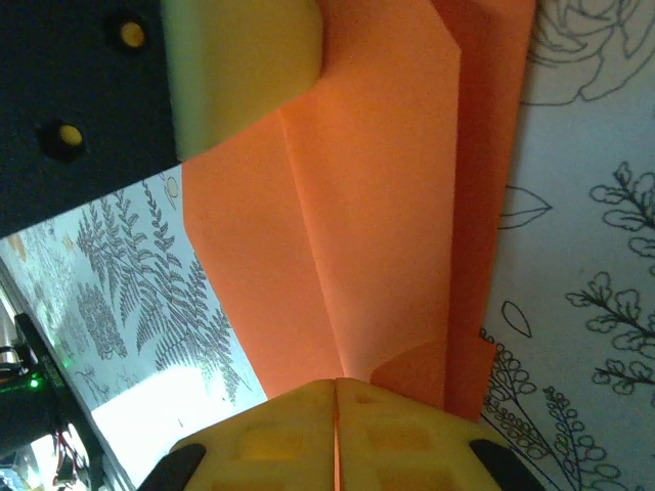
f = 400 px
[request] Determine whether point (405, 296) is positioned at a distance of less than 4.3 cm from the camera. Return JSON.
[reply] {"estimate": false}
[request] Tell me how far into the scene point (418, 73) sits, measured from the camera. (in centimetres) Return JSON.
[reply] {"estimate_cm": 6.6}
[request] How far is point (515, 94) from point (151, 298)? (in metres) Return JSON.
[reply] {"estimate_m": 0.166}
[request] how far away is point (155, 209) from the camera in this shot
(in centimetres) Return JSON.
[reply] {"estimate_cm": 15.5}
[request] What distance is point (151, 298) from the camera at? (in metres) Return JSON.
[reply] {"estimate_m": 0.178}
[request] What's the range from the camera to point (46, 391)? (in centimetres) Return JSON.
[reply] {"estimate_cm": 35.5}
